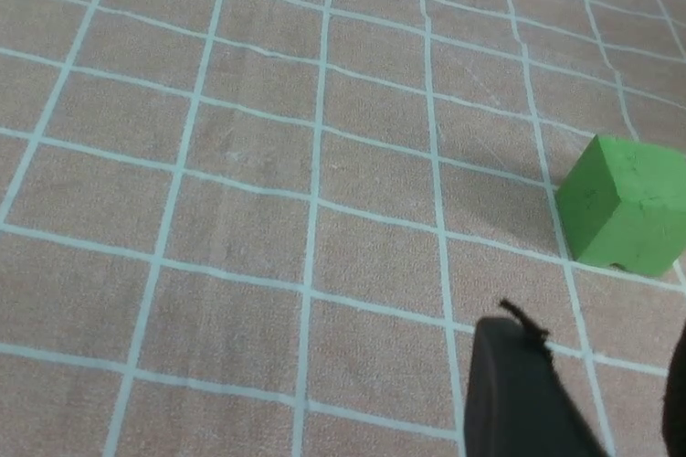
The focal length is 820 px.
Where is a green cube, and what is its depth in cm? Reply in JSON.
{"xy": [628, 206], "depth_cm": 26.6}
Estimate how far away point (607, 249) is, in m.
0.281
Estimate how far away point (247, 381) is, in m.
0.218
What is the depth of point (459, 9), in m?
0.398
